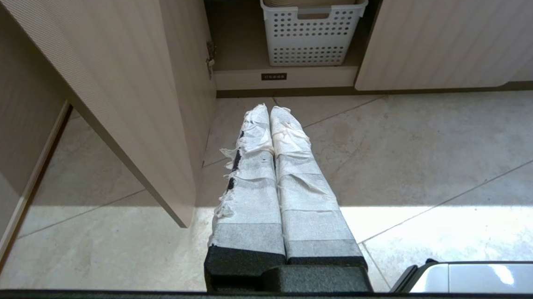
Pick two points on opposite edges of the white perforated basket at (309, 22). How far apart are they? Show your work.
Actual size ≈ 24.2 cm
Endpoints: (265, 30), (362, 14)
Size in pixels = √((362 − 265)² + (30 − 14)²) = 98 px
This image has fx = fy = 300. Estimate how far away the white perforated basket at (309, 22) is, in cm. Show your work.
Distance from the camera = focal length × actual size ÷ size in pixels = 300 × 24.2 ÷ 98 = 74.1 cm
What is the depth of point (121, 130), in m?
0.362
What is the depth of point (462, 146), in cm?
79.7
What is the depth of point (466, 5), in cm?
63.1
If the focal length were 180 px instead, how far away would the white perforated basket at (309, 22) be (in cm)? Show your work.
Distance from the camera = focal length × actual size ÷ size in pixels = 180 × 24.2 ÷ 98 = 44.4 cm
